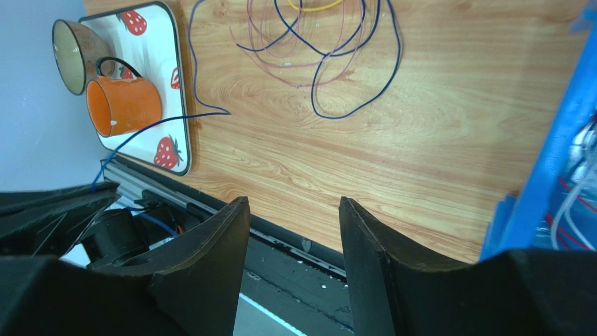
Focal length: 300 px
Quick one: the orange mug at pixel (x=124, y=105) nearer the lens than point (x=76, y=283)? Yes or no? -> no
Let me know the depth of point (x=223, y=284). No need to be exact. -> about 96 mm
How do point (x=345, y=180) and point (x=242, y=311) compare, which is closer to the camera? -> point (x=345, y=180)
